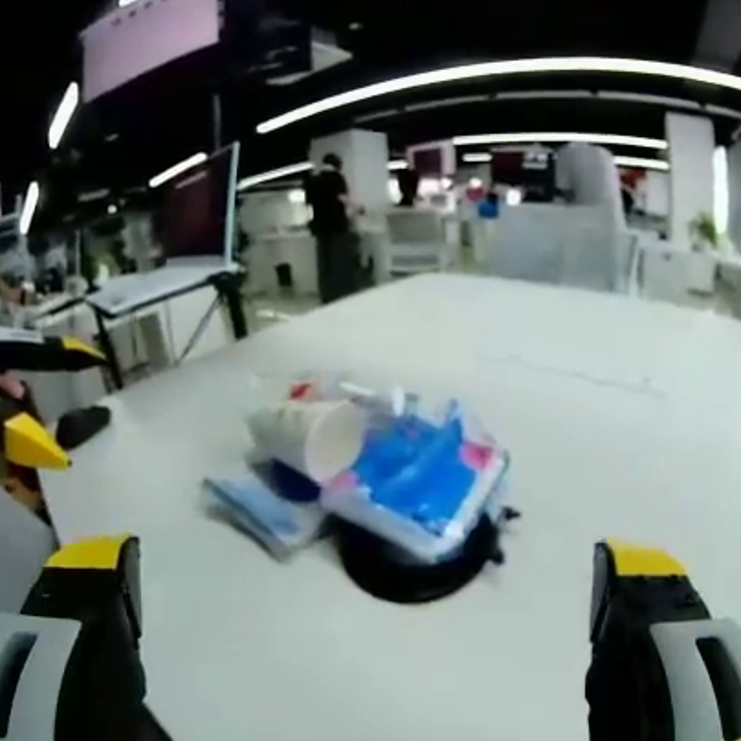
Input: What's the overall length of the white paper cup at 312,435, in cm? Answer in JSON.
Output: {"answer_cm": 9.5}
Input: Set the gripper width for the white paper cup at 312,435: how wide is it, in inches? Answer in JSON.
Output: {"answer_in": 2.3}
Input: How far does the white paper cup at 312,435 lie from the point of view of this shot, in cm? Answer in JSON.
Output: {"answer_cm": 29.3}
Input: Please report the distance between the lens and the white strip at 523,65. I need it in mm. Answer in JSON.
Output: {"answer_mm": 2646}
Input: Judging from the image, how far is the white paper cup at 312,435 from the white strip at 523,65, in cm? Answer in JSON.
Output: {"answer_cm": 419.6}
